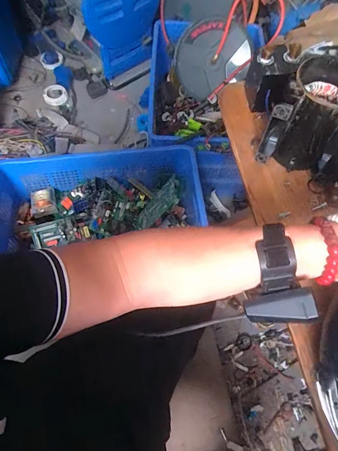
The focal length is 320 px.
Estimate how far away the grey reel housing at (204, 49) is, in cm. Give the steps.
Edges: (179, 84), (243, 25)
True span ~ 35.3 cm
Span in pixels = sqrt((243 - 179)**2 + (84 - 25)**2) = 87 px
Depth = focal length * true span / span in pixels = 320 * 35.3 / 87 = 129.8 cm
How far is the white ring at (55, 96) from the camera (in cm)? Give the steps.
Edges: (42, 95), (68, 95)
True span ~ 12.1 cm
Span in pixels = 68 - 42 = 26 px
Depth = focal length * true span / span in pixels = 320 * 12.1 / 26 = 148.9 cm
